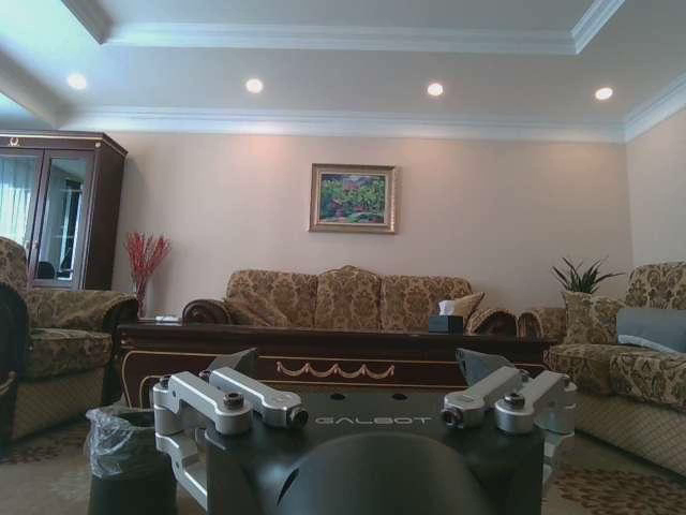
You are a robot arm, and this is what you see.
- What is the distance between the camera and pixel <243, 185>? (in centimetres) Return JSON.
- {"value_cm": 387}
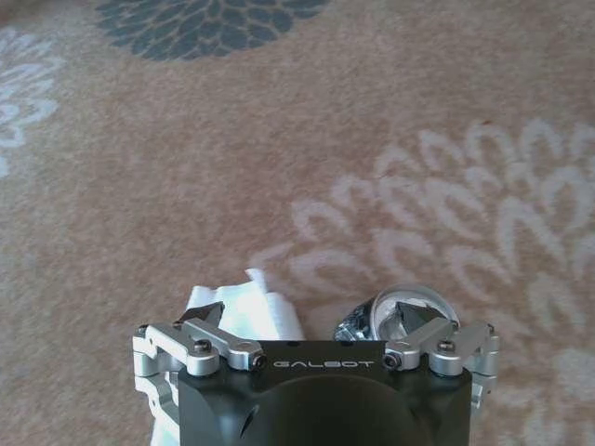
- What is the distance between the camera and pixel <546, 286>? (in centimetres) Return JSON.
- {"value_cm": 25}
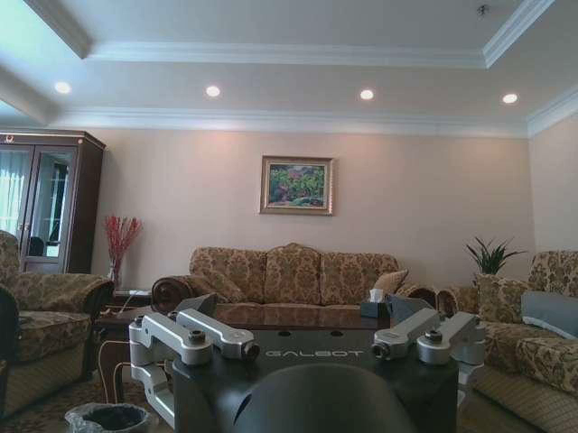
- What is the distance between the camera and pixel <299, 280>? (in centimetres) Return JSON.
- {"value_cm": 335}
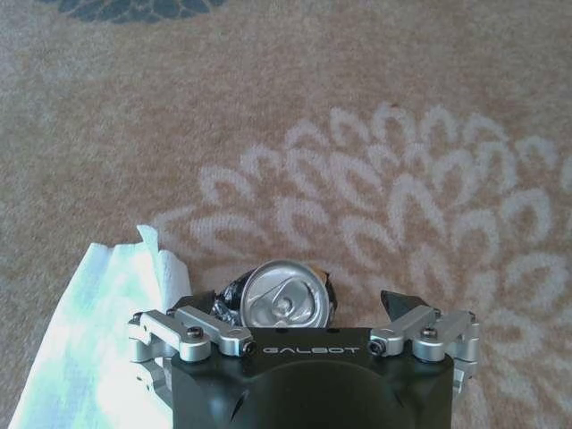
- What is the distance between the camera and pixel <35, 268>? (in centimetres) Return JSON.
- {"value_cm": 26}
